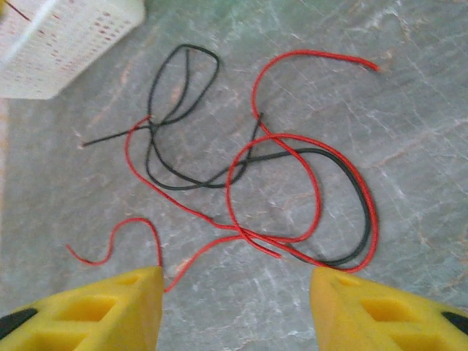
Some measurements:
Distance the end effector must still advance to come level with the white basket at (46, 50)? 12.4 in
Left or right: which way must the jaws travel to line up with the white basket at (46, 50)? left
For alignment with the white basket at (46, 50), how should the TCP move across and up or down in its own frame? 9.4 in to the left / 2.2 in up
